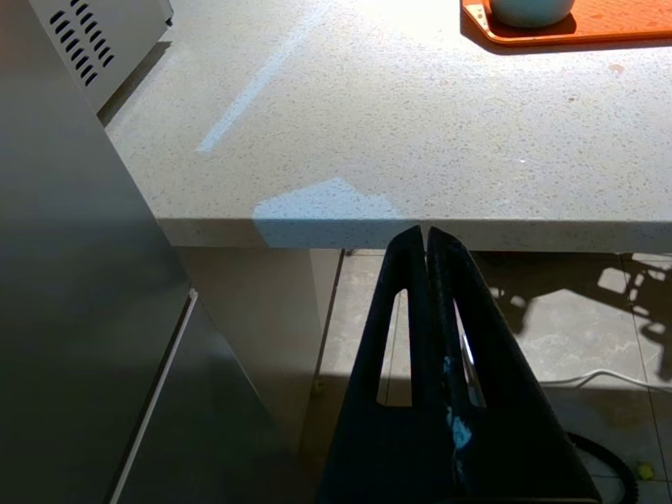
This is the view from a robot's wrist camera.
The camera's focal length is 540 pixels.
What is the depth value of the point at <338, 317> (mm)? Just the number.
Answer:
1385
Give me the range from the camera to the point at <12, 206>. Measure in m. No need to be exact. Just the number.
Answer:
0.30
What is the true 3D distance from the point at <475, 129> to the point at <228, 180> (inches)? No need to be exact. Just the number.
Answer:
10
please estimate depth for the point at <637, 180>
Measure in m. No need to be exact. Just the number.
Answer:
0.45
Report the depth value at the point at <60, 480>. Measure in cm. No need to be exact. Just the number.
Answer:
33
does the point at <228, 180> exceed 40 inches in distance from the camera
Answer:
Nope
